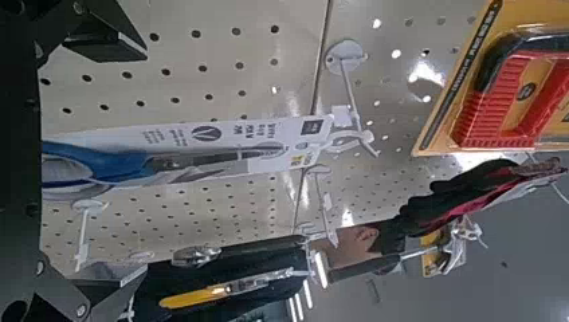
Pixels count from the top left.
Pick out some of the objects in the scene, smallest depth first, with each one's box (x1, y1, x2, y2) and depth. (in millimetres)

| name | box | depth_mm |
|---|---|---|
| blue-handled scissors | [43, 141, 282, 189] | 170 |
| red plastic tool | [451, 34, 569, 148] | 202 |
| white metal hook | [326, 40, 381, 157] | 248 |
| white metal hook | [306, 164, 340, 248] | 385 |

